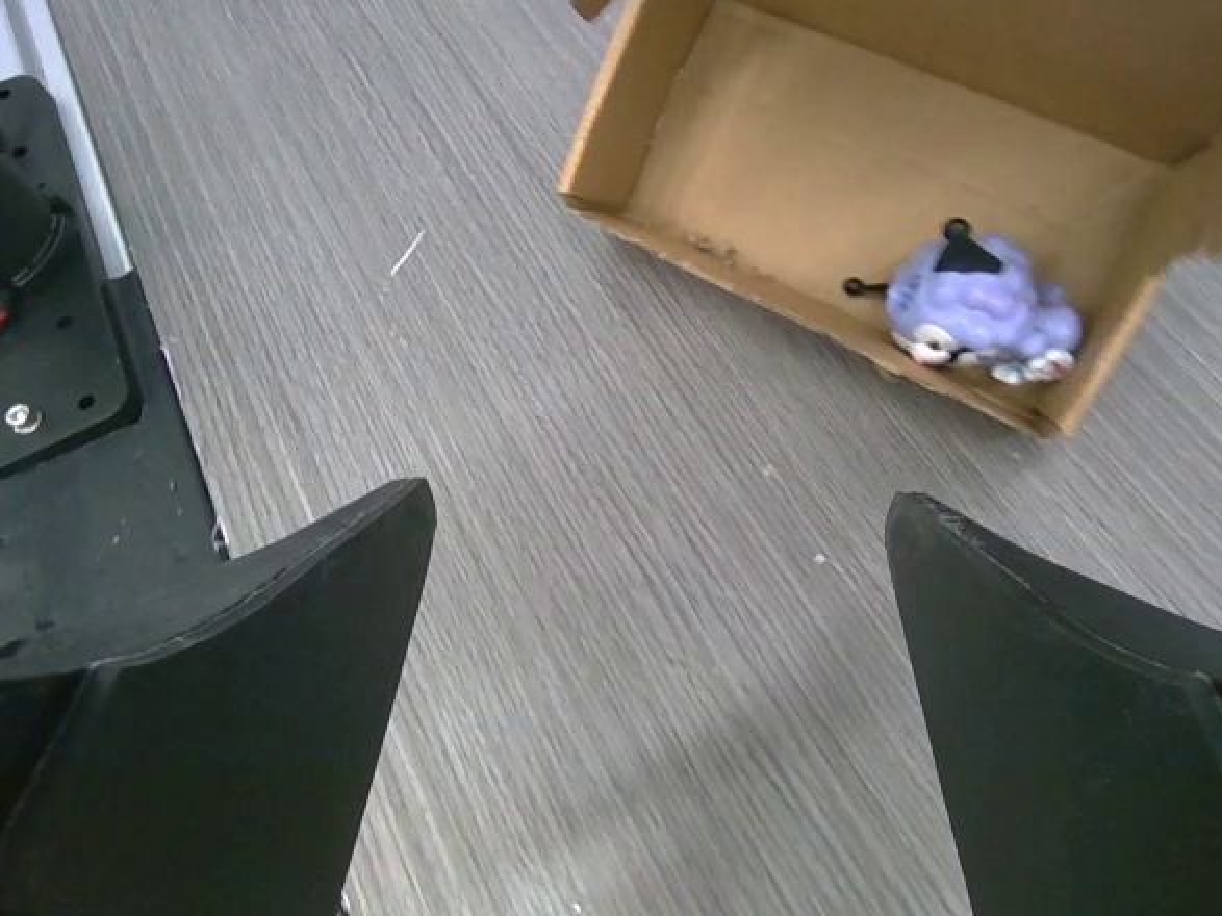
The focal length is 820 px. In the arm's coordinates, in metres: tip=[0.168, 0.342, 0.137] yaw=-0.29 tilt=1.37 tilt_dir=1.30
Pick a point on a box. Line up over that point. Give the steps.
Box: pixel (833, 125)
Where the gripper would land: (681, 654)
Offset right in the picture ≈ 0.056 m
Offset up in the picture ≈ 0.176 m
Picture right, in the arm's axes = (cos(yaw), sin(yaw)) = (cos(-0.29), sin(-0.29)) = (0.958, -0.286)
Picture up, in the arm's axes = (-sin(yaw), cos(yaw)) = (0.286, 0.958)
Move = offset right × picture right + offset up × picture up = 0.056 × (0.958, -0.286) + 0.176 × (0.286, 0.958) = (0.104, 0.153) m
Target = tip + move = (0.168, 0.342) + (0.104, 0.153) = (0.272, 0.495) m
Length of the move = √(0.104² + 0.153²) = 0.185 m
Lined up to begin with (within 0.02 m)? 0.185 ≥ 0.02, so no
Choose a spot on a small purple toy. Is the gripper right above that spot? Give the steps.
Small purple toy: pixel (979, 304)
Where the gripper would land: (681, 654)
Offset right in the picture ≈ 0.089 m
Offset up in the picture ≈ 0.086 m
Picture right, in the arm's axes = (cos(yaw), sin(yaw)) = (cos(-0.29), sin(-0.29)) = (0.958, -0.286)
Picture up, in the arm's axes = (-sin(yaw), cos(yaw)) = (0.286, 0.958)
Move = offset right × picture right + offset up × picture up = 0.089 × (0.958, -0.286) + 0.086 × (0.286, 0.958) = (0.110, 0.057) m
Target = tip + move = (0.168, 0.342) + (0.110, 0.057) = (0.278, 0.399) m
Length of the move = √(0.110² + 0.057²) = 0.124 m
Lined up (within 0.02 m)? 0.124 ≥ 0.02, so no
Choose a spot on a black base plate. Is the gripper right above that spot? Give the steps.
Black base plate: pixel (53, 334)
Where the gripper would land: (681, 654)
Offset right in the picture ≈ -0.238 m
Offset up in the picture ≈ 0.115 m
Picture right, in the arm's axes = (cos(yaw), sin(yaw)) = (cos(-0.29), sin(-0.29)) = (0.958, -0.286)
Picture up, in the arm's axes = (-sin(yaw), cos(yaw)) = (0.286, 0.958)
Move = offset right × picture right + offset up × picture up = -0.238 × (0.958, -0.286) + 0.115 × (0.286, 0.958) = (-0.195, 0.178) m
Target = tip + move = (0.168, 0.342) + (-0.195, 0.178) = (-0.027, 0.520) m
Length of the move = √((-0.195)² + 0.178²) = 0.264 m
Lined up (within 0.02 m)? 0.264 ≥ 0.02, so no
